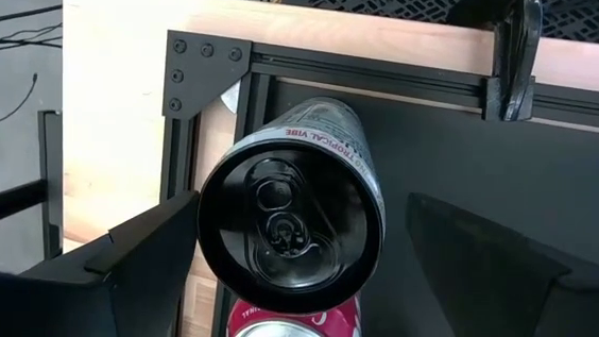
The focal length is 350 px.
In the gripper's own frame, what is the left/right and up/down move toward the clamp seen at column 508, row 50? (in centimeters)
right by 12.1, then up by 4.2
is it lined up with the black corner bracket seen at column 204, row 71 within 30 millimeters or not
no
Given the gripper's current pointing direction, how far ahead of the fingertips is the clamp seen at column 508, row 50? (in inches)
3.9
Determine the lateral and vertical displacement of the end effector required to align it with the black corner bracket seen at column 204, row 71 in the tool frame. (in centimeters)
left by 5.6, then up by 2.5
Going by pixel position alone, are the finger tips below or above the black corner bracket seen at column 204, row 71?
below
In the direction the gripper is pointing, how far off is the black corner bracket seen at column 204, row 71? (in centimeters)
13.9
